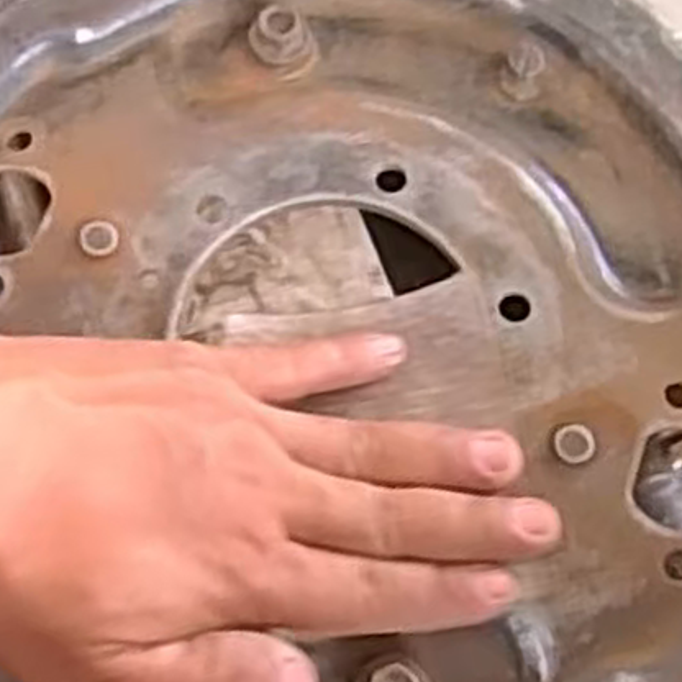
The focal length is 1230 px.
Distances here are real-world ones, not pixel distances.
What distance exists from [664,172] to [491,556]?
137 mm

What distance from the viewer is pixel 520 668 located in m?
0.345

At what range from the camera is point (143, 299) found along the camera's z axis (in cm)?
37.9

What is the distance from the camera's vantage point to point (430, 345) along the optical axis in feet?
1.238

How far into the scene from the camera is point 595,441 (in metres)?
0.363

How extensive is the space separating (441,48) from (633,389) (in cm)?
13.1

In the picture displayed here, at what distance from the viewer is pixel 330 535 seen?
331 mm

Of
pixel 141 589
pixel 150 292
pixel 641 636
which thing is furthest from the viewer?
pixel 150 292

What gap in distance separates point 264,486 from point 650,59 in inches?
7.29

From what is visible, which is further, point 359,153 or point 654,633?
point 359,153

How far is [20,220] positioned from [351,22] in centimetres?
12.7

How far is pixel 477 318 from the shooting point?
0.375 metres

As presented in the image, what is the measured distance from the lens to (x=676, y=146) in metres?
0.384

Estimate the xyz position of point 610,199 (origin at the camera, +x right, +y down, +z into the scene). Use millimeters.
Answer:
(86, -45, 390)

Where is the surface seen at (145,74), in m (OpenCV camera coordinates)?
(-0.064, -0.088, 0.406)

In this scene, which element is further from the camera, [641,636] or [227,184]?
[227,184]

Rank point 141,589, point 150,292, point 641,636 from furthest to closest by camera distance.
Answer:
1. point 150,292
2. point 641,636
3. point 141,589

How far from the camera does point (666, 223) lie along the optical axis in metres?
0.386

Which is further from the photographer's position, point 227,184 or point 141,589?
point 227,184

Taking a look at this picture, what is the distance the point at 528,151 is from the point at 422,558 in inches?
5.47

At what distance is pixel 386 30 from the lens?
1.349 feet

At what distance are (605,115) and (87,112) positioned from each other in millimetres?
168

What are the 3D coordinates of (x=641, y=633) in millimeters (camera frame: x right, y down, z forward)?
(84, 82, 345)
